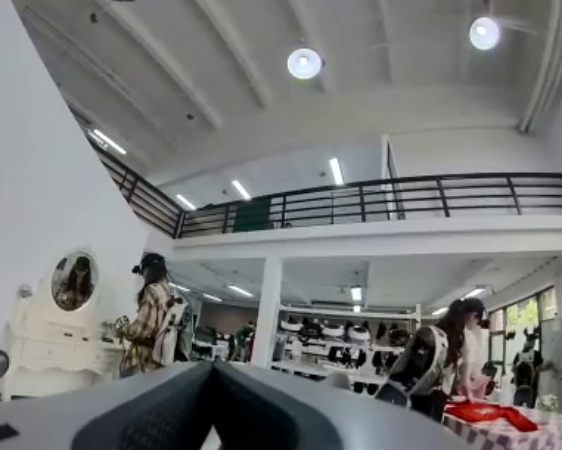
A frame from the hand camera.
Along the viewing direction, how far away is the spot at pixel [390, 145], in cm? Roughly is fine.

423 centimeters.

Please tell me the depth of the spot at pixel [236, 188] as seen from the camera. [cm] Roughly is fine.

711 centimeters.

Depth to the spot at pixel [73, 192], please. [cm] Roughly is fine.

148 centimeters.

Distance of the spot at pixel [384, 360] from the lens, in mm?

2951 millimeters.

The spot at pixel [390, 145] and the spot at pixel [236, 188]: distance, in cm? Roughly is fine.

453 centimeters.

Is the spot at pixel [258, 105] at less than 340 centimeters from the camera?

No.

